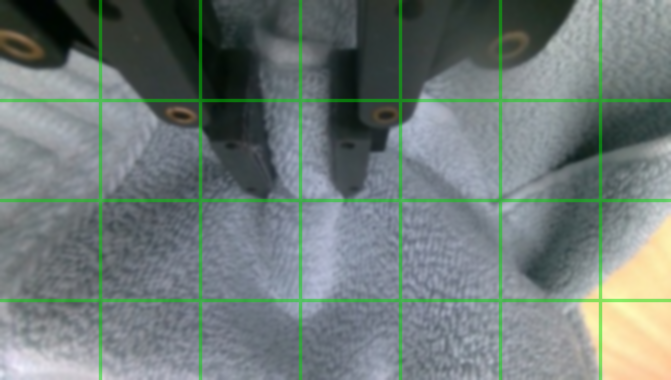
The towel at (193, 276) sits 10 centimeters from the camera.
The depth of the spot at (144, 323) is 9 centimeters.
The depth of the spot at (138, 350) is 9 centimeters.
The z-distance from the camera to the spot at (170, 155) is 11 centimeters.
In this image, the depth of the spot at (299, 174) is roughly 9 centimeters.
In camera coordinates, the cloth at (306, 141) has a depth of 9 centimeters.
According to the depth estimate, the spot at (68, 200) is 9 centimeters from the camera.
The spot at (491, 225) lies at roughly 14 centimeters from the camera.
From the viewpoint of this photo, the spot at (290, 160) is 9 centimeters away.
